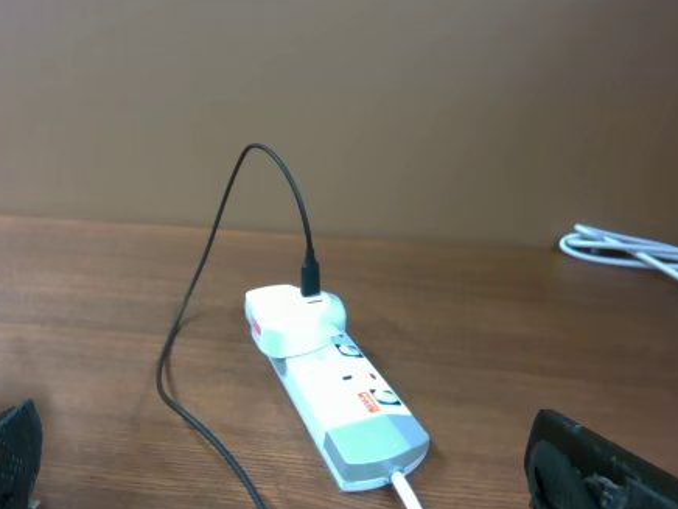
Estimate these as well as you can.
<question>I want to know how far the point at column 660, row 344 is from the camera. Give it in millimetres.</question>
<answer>486 mm.</answer>
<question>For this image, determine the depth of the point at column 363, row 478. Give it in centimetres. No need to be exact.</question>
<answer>30 cm.</answer>
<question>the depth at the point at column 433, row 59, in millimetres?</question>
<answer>558 mm.</answer>
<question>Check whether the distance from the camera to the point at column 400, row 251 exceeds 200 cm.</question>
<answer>No.</answer>
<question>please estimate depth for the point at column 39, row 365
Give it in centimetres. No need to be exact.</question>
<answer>37 cm.</answer>
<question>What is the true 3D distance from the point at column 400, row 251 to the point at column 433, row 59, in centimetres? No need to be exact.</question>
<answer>22 cm.</answer>
